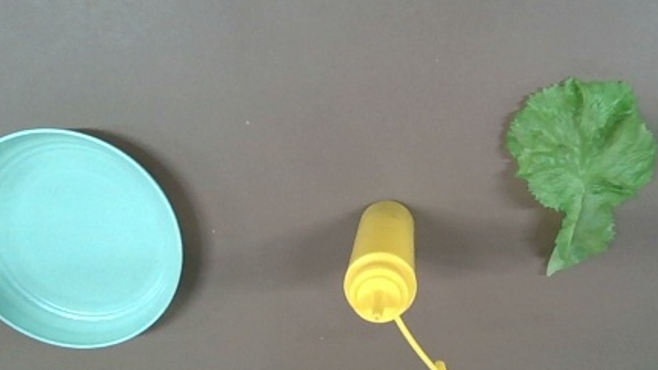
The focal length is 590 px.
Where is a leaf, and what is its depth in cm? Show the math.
Location: (582, 144)
Opposite edges: (562, 83), (611, 240)
Size in pixels = √((611 − 562)² + (240 − 83)²) = 164 px
Real size ≈ 14.2 cm
Depth = focal length × real size / size in pixels = 590 × 14.2 / 164 = 51.1 cm
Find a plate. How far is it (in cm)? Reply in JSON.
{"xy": [66, 242], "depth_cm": 51.9}
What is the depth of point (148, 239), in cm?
51.6
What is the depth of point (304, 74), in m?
0.481
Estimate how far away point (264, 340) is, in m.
0.550
